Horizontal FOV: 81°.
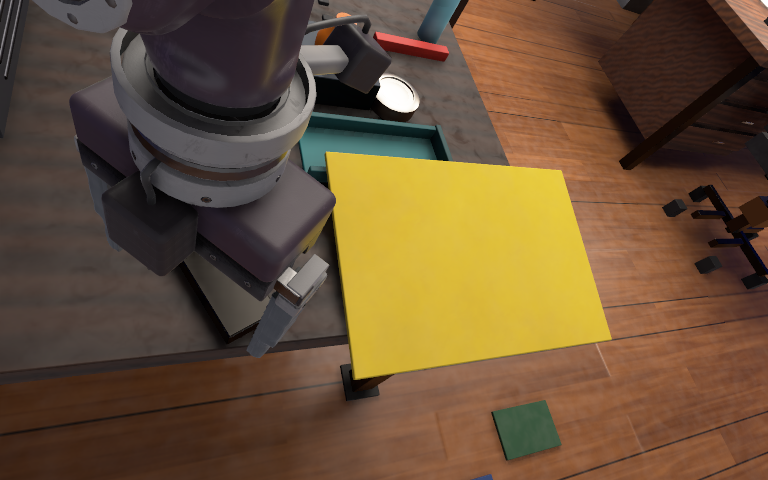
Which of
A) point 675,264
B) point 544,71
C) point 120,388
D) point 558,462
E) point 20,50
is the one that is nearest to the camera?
point 20,50

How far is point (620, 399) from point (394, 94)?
145.7 cm

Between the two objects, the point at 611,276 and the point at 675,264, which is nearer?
the point at 611,276

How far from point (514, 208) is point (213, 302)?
0.475 metres

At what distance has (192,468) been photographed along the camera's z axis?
1042 mm

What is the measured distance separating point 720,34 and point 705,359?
144.9 cm

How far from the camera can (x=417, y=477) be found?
1225 mm

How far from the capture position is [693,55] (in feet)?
7.046

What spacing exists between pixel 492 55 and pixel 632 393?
71.42 inches

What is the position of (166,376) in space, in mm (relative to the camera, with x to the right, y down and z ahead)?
(-536, 336, 1115)

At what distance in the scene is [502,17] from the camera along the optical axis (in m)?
2.767

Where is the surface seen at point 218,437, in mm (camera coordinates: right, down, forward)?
(-400, 477, 1093)

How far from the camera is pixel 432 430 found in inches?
51.42

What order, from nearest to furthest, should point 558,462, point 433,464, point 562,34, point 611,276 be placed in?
1. point 433,464
2. point 558,462
3. point 611,276
4. point 562,34

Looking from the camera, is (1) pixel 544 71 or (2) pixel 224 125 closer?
(2) pixel 224 125

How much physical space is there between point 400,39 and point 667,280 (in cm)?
186.2

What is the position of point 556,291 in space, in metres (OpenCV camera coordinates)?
(0.268, 0.080, 0.702)

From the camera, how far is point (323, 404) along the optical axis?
1.225 m

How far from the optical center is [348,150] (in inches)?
26.98

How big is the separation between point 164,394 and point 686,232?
8.177ft

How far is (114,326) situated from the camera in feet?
1.496

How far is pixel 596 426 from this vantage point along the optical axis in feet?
5.030

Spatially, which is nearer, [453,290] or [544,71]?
[453,290]
